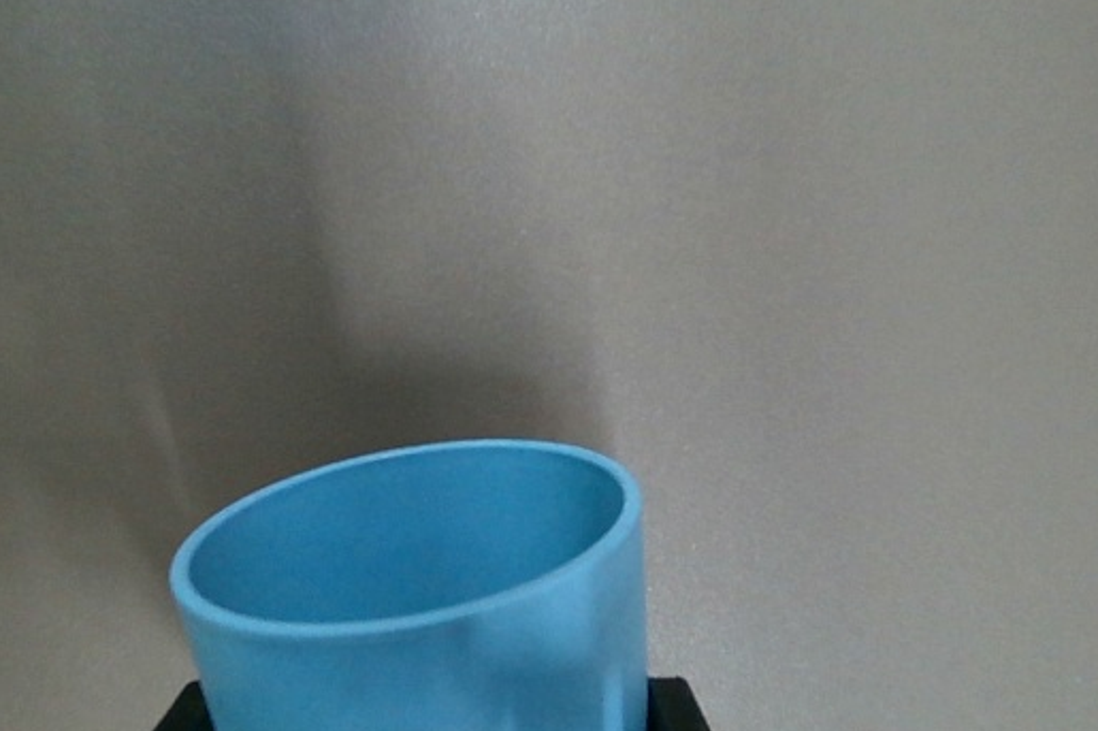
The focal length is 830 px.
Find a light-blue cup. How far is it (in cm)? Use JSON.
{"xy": [416, 621], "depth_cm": 10.5}
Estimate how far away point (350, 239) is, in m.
0.171
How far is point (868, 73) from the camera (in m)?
0.179
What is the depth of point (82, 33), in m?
0.164
